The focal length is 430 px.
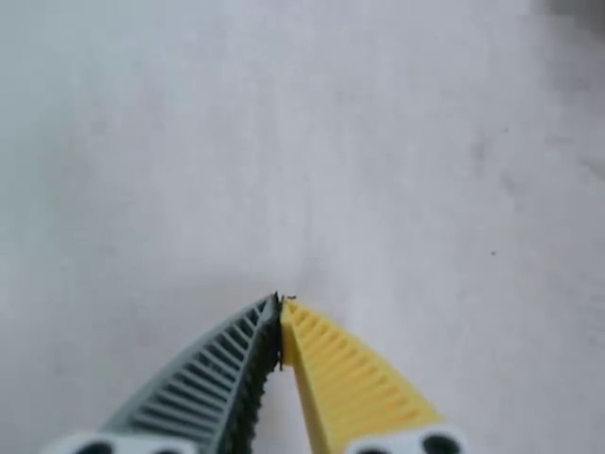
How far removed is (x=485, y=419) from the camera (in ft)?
0.434

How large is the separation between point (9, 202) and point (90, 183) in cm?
3.1

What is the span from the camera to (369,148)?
15.4cm

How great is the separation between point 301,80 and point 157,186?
66mm

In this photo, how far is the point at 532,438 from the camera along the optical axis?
0.428 ft

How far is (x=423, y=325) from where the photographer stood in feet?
0.457

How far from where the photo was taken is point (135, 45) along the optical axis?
0.170m

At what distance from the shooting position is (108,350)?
14.4cm

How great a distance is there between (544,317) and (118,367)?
14.0cm

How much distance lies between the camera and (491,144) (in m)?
0.151

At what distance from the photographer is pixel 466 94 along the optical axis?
15.6cm

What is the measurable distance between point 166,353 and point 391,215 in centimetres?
8.9

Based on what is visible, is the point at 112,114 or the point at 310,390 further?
the point at 112,114

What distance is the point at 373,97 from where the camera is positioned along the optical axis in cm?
15.8

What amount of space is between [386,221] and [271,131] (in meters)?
0.053

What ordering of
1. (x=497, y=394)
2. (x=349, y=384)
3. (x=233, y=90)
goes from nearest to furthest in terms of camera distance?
1. (x=349, y=384)
2. (x=497, y=394)
3. (x=233, y=90)

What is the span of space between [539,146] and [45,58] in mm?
191

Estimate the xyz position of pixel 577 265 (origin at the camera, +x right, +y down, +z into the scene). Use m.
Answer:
(0.090, 0.012, 0.140)

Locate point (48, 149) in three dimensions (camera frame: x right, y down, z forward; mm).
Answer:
(-96, -30, 162)

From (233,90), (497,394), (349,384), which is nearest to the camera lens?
(349,384)

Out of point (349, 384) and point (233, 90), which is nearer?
point (349, 384)

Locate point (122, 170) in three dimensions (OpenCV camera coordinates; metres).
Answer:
(-0.067, -0.021, 0.158)
